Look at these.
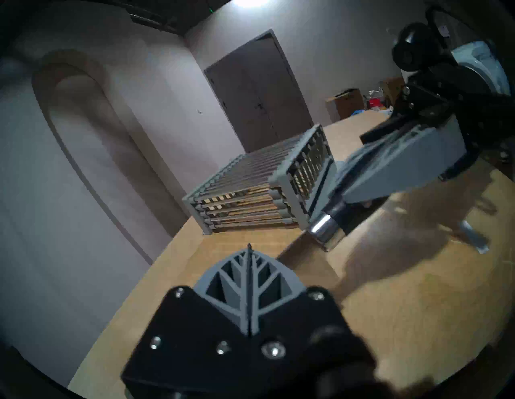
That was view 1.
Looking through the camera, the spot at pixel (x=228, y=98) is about 3.916 meters away.
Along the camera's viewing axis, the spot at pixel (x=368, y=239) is 0.201 meters out.
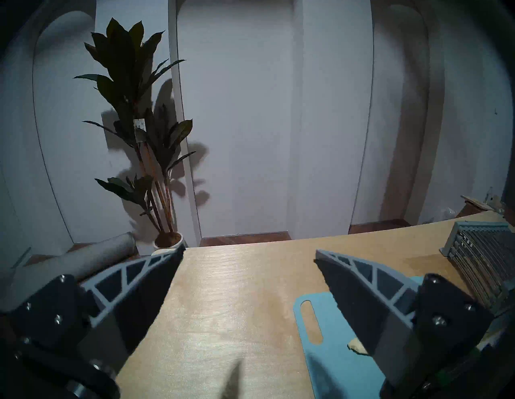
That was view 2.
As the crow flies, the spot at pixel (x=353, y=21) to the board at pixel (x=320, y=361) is 1.673 meters.
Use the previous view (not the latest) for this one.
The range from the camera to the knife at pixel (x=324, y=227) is 0.112 meters.
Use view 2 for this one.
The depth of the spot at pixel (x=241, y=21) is 1.132 meters.
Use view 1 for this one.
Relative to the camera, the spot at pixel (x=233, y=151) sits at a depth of 3.867 meters.
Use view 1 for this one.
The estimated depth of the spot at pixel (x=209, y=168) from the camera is 2.502 meters.
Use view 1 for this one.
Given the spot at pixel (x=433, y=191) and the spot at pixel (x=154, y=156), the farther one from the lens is the spot at pixel (x=154, y=156).
